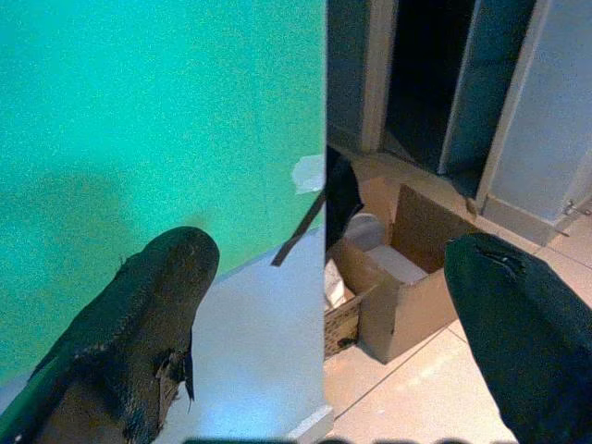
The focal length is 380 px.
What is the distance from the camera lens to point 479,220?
4.345 ft

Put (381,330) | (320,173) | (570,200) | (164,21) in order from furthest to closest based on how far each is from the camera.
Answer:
(570,200) > (381,330) > (320,173) > (164,21)

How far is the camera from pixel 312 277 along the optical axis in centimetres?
51.2

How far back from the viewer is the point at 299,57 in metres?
0.320

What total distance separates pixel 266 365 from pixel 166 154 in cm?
38.1

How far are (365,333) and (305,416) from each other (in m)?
0.286

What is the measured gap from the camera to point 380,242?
1.046m

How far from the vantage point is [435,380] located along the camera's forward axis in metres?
0.897

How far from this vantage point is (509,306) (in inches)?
2.91

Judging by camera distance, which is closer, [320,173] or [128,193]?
[128,193]

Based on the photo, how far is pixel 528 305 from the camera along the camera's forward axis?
69 millimetres

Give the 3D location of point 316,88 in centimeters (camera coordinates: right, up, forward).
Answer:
(1.7, 12.2, 34.7)

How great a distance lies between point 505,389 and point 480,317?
0.015m

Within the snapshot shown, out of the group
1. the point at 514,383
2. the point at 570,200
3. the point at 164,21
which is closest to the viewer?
the point at 514,383

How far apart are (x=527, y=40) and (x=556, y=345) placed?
1.256 meters

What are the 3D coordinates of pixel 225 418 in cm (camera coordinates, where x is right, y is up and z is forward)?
(-10.9, -29.4, 55.8)

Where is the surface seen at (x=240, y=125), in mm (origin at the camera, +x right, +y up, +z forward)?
(-50, 81, 318)

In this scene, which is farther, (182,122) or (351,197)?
(351,197)

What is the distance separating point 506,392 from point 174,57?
0.884ft

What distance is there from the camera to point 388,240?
1182mm

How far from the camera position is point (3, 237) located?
0.249 m

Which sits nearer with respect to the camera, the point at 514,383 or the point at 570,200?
the point at 514,383

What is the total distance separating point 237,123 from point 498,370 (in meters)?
0.278
